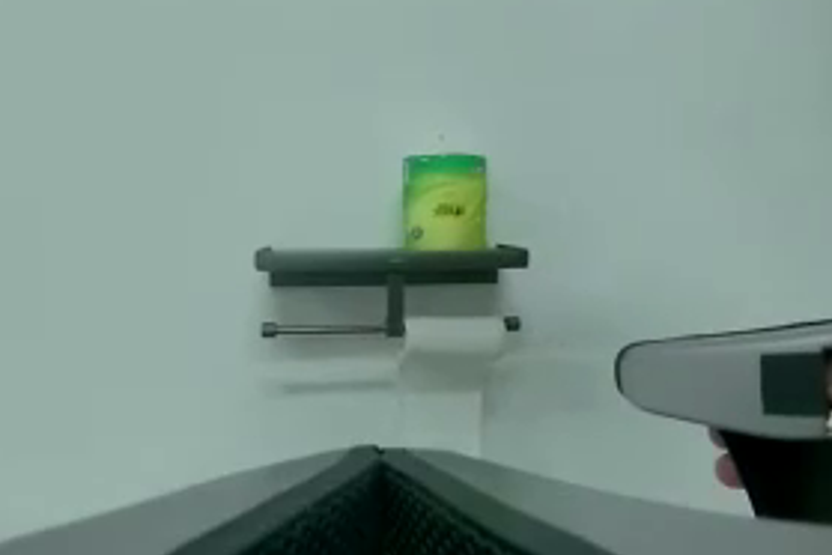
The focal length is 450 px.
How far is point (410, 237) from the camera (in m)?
0.484
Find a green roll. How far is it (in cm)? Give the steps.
Pixel: (442, 183)
Endpoints: (445, 156), (445, 249)
Apparent size = 249 − 156 = 93 px
Actual size ≈ 9.8 cm
Distance = focal length × actual size / apparent size = 450 × 9.8 / 93 = 47.4 cm
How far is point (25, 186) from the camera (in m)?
0.511
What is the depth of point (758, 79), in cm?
55.6
